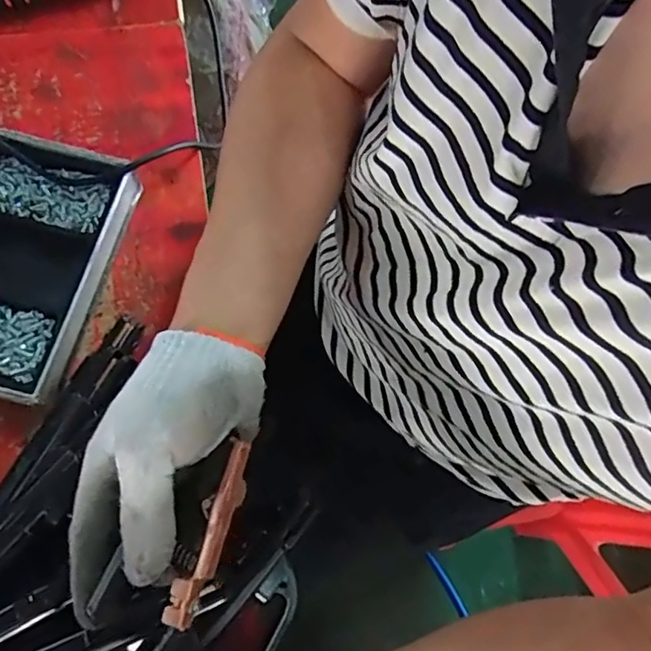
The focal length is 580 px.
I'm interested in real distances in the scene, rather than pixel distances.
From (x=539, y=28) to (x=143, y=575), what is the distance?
303 millimetres

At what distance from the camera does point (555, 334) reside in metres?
0.272

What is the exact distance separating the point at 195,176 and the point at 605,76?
41.2 cm

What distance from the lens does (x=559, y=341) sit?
10.68 inches

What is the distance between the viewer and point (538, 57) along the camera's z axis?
231 millimetres

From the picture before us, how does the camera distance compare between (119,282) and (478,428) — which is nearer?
(478,428)

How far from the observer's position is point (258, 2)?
1215 millimetres

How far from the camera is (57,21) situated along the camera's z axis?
578 mm

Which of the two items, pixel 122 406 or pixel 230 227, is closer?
pixel 122 406

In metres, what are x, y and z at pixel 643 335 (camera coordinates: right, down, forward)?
(0.124, 0.003, 0.239)

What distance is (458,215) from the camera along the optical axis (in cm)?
29.5

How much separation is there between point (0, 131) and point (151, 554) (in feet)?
1.340

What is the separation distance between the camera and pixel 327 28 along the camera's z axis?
390 millimetres

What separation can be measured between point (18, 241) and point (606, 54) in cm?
46.0

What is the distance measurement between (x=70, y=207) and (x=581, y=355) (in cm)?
42.9

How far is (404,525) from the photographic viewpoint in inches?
21.18

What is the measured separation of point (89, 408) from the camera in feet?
1.309

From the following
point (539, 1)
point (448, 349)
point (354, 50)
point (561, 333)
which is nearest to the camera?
point (539, 1)

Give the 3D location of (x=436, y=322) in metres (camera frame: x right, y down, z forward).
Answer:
(0.062, -0.002, 0.334)

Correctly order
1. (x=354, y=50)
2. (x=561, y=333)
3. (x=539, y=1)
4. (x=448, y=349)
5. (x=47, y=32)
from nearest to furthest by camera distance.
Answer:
(x=539, y=1) → (x=561, y=333) → (x=448, y=349) → (x=354, y=50) → (x=47, y=32)

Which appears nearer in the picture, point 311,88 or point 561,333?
point 561,333

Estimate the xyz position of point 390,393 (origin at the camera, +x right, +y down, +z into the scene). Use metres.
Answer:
(0.048, 0.050, 0.440)

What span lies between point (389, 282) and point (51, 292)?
290 mm
